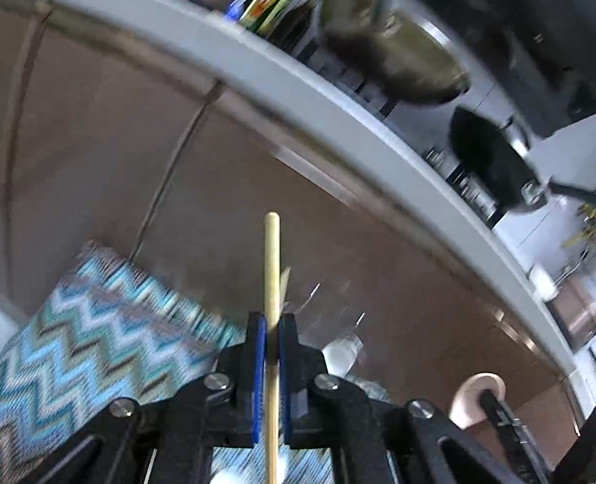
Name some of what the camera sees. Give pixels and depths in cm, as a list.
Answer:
- chopstick (271, 282): 11.9 cm

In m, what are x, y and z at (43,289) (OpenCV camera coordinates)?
(-0.491, 0.095, 0.439)

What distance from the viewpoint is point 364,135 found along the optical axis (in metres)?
0.283

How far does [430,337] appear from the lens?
0.464m

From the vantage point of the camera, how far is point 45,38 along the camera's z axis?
0.207m

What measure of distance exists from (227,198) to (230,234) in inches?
1.88

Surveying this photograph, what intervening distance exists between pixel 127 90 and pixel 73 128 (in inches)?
3.71

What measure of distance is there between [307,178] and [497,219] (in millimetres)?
527

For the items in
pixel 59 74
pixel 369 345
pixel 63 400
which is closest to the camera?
pixel 63 400

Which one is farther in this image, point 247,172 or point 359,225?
point 359,225

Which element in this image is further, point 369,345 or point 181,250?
point 369,345

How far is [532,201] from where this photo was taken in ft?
1.644

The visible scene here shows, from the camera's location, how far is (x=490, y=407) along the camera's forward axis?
19.9 cm

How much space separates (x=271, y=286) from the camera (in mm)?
118

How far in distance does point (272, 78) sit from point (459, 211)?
0.252 m

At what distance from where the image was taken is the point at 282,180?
318mm

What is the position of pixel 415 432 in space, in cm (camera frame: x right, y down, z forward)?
(3.0, 4.6, 6.0)

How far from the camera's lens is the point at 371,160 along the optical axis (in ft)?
0.975
